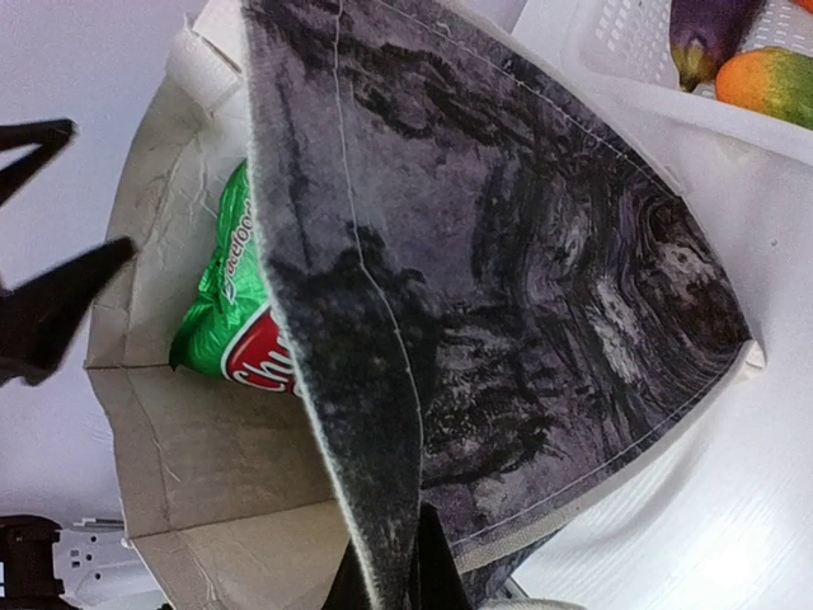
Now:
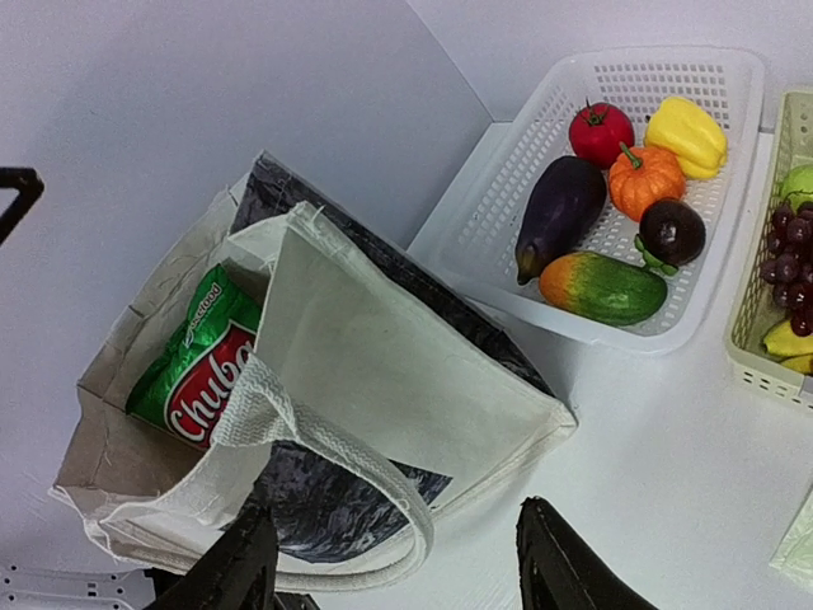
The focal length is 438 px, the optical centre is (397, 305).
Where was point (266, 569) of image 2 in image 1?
on the gripper
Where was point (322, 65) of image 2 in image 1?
out of view
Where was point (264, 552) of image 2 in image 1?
on the gripper
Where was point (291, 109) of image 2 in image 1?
out of view
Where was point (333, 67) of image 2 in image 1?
out of view
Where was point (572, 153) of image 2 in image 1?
out of view
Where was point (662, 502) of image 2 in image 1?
out of view
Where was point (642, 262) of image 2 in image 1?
out of view
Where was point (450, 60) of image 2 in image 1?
out of view
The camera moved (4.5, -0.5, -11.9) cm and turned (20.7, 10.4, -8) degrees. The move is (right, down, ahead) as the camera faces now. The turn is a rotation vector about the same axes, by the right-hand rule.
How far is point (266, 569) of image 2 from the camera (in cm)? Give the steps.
Match in image 1: it moves with the camera, so can't triangulate
Estimated depth ≈ 8.5 cm
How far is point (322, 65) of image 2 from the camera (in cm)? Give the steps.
Match in image 1: out of view, so can't triangulate
Estimated depth ≈ 50.3 cm
